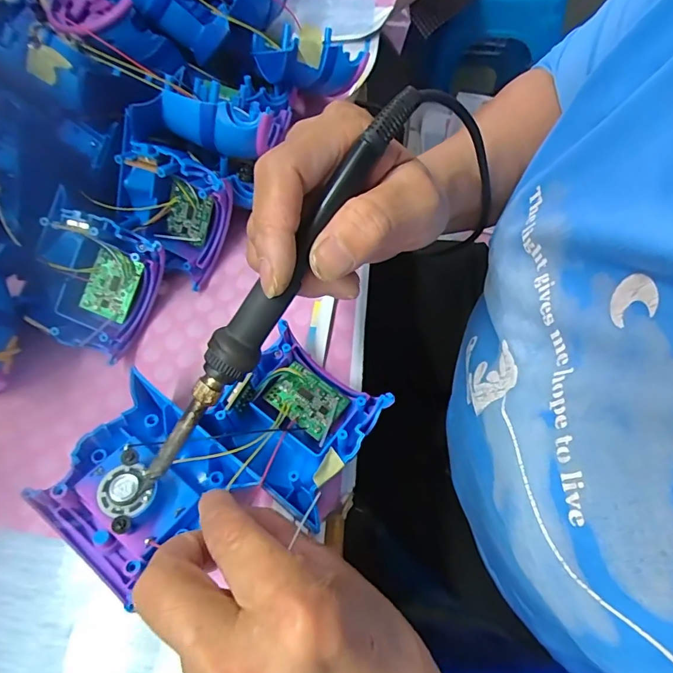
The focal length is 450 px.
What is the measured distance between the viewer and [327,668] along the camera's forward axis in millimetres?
134

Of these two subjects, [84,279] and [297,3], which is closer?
[84,279]

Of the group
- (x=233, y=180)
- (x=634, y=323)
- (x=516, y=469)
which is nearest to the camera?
(x=634, y=323)

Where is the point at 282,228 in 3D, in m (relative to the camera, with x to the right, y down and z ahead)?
(-0.020, -0.041, 0.171)

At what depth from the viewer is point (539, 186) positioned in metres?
0.255

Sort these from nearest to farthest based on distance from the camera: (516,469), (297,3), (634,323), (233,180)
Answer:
(634,323), (516,469), (233,180), (297,3)

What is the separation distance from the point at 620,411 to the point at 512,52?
1598 millimetres

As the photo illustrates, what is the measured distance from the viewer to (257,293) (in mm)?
192

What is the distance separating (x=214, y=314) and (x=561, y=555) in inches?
9.62

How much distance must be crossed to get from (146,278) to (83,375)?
7.4 centimetres

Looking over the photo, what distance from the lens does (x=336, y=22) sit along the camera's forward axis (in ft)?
1.437

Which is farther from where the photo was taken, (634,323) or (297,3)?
(297,3)

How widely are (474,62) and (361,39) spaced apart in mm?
1208

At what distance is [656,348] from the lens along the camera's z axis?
0.170m

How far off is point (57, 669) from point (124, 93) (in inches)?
12.76

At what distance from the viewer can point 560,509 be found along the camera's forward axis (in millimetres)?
190

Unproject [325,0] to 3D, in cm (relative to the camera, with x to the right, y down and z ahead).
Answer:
(-1.1, -33.6, 45.0)

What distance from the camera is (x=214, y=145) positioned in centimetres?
28.9

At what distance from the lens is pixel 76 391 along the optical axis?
0.940 ft

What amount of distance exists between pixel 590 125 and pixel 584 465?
0.169m

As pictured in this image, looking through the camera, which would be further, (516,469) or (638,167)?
(516,469)

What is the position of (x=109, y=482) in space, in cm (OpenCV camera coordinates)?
(-11.2, 7.2, 22.1)

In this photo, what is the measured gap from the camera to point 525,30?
40.09 inches
